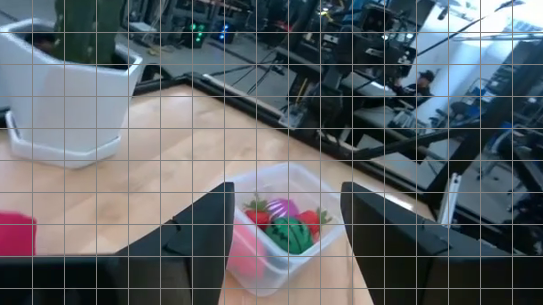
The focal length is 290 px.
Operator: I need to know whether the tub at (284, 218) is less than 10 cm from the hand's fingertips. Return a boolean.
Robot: false
